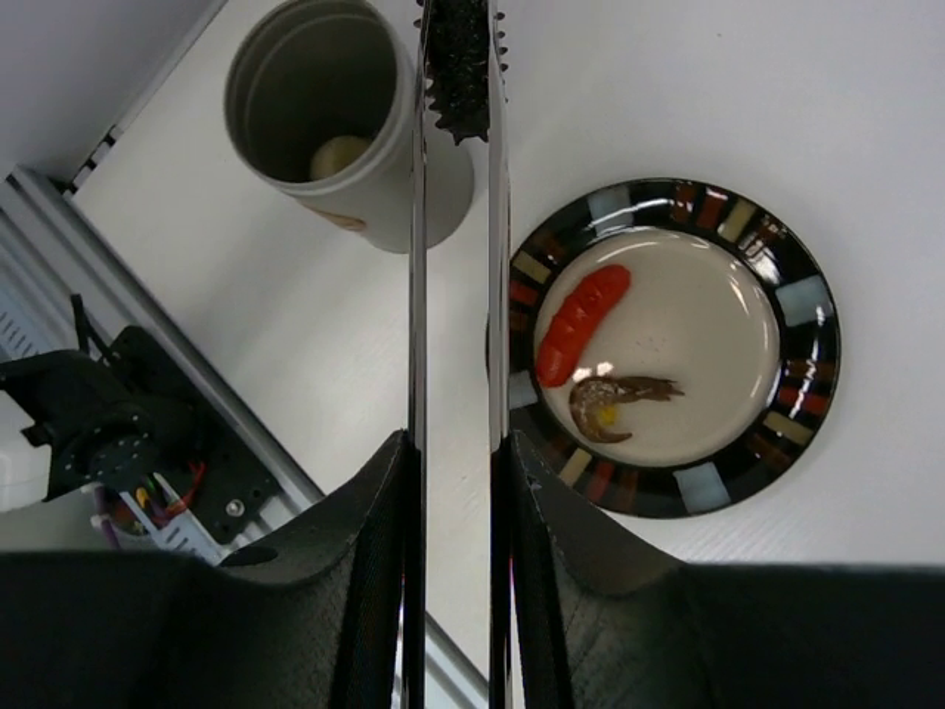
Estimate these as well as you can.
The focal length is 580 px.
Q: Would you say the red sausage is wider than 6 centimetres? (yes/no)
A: No
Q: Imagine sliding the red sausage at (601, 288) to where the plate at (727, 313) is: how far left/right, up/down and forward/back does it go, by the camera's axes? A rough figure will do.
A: 8 centimetres right / 2 centimetres down / 0 centimetres forward
